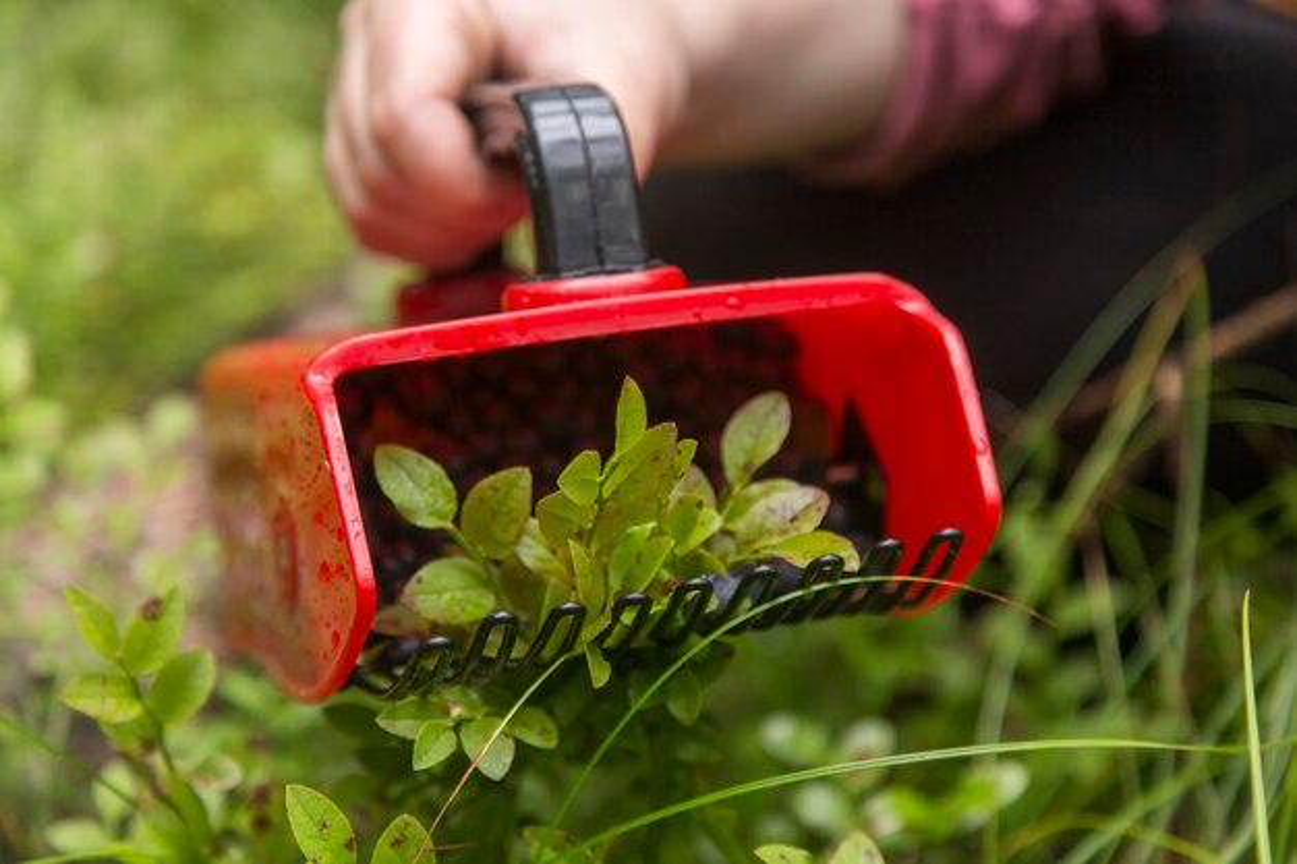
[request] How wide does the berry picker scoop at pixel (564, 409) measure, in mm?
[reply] about 135 mm
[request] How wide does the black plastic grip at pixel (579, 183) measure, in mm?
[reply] about 24 mm
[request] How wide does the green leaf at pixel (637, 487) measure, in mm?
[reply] about 12 mm
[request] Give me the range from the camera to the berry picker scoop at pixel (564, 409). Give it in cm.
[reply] about 56.8 cm
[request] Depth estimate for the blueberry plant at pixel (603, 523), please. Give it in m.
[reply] about 0.475 m
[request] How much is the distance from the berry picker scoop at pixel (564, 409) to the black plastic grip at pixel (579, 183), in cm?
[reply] about 6.8 cm
